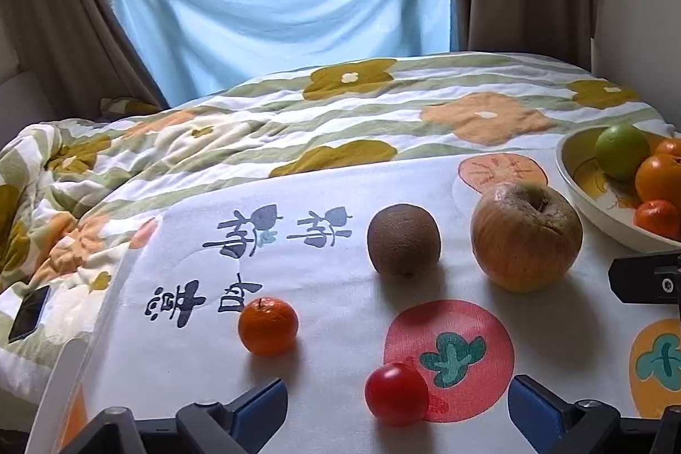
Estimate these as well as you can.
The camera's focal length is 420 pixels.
Prompt: Verify: width of the small red fruit at (397, 394) > 7.7 cm? Reply YES or NO.
Response: NO

Prompt: What depth does the camera see the bowl at (576, 152) at, in centimeters?
Response: around 34.7 cm

